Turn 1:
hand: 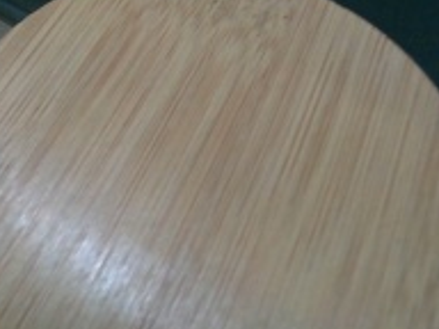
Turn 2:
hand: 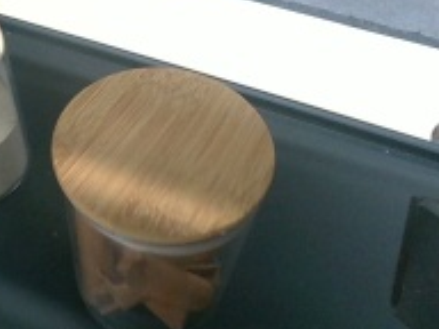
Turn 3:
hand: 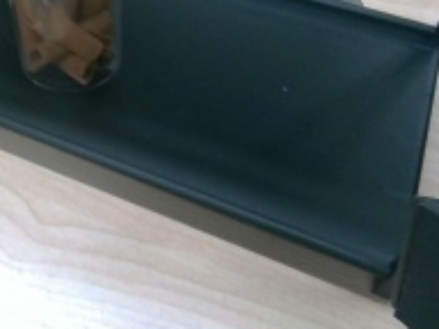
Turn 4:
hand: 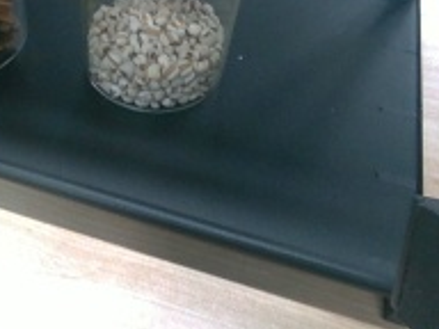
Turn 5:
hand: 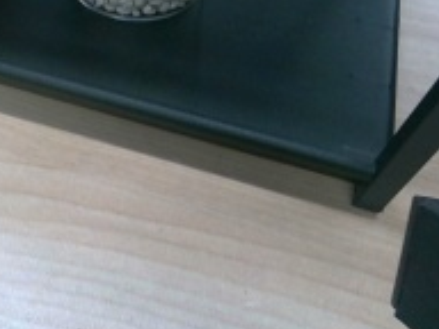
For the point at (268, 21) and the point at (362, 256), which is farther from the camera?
point at (268, 21)

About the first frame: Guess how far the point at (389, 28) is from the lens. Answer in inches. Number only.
7.4

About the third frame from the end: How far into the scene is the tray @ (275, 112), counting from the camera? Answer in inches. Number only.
12.2

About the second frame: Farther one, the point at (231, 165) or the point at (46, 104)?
point at (46, 104)

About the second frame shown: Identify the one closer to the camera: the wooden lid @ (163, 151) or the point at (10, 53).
wooden lid @ (163, 151)

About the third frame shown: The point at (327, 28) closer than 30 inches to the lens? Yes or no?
Yes

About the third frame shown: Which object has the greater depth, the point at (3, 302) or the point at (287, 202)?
point at (287, 202)

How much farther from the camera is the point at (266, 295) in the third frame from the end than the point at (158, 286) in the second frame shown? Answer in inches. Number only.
3.6

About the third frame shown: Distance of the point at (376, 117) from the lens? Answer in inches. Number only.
12.6

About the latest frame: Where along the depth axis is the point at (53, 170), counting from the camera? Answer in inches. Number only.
7.2

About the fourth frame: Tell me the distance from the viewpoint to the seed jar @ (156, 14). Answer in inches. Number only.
7.1

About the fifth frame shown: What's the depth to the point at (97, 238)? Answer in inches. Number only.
6.7

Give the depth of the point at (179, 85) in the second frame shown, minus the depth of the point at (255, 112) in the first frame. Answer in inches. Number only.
4.3

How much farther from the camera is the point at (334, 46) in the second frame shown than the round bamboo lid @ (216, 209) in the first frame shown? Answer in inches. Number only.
11.9

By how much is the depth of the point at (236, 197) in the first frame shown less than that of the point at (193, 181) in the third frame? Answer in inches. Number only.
8.4

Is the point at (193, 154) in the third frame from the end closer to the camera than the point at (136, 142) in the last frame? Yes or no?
No

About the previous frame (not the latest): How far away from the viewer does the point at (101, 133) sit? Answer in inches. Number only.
8.1

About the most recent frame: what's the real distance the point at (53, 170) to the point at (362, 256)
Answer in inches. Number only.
4.6

